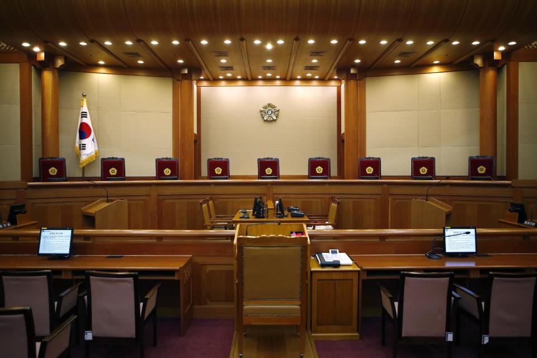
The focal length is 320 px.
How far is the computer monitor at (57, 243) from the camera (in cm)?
294.7
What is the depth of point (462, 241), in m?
2.95
